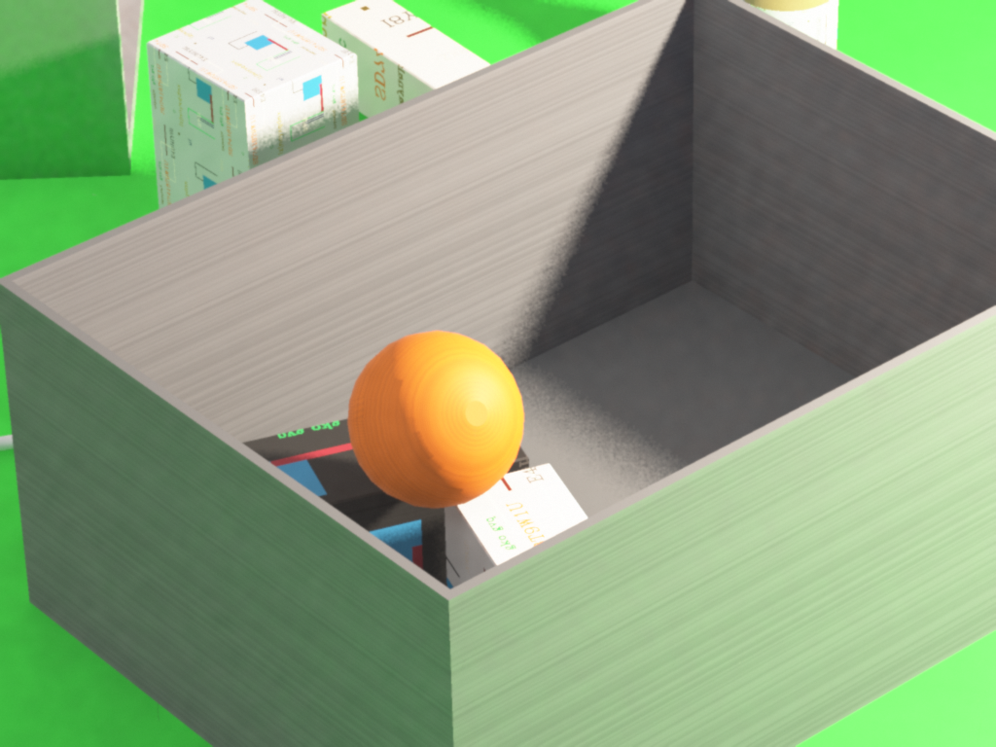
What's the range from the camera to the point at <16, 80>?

Around 2.09 m.

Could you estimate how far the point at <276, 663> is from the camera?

Around 1.66 m.

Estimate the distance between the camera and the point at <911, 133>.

Around 1.85 m.

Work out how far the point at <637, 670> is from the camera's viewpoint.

Around 1.63 m.

